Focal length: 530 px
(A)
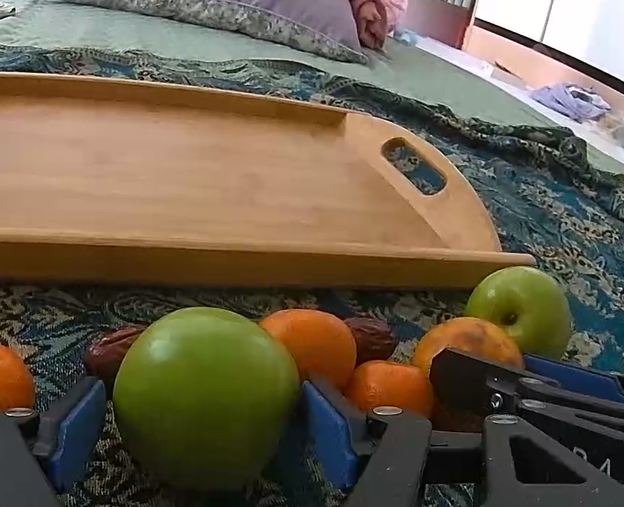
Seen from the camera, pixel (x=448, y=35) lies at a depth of 74.1 inches.
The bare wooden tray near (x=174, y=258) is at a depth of 8.8 inches.
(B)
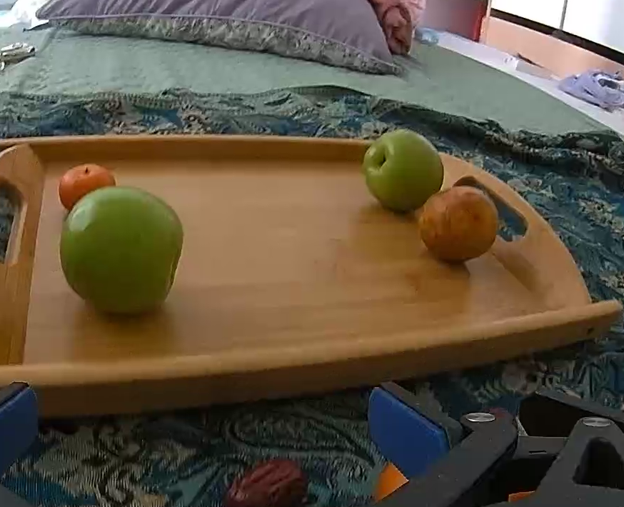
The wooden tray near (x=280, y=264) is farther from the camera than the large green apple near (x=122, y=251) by 3.5 inches.
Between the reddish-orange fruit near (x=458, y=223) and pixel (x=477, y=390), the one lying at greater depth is the reddish-orange fruit near (x=458, y=223).
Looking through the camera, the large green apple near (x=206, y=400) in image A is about 5.3 inches away.
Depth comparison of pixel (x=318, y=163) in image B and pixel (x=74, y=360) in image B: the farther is pixel (x=318, y=163) in image B.
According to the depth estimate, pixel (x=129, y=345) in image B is 8.7 inches from the camera.
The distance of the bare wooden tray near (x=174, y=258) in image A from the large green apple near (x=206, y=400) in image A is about 4.0 inches.
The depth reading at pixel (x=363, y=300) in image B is 11.2 inches.
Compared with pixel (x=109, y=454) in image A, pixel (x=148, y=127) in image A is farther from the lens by 8.6 inches.
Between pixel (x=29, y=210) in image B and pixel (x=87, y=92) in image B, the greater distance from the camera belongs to pixel (x=87, y=92) in image B.
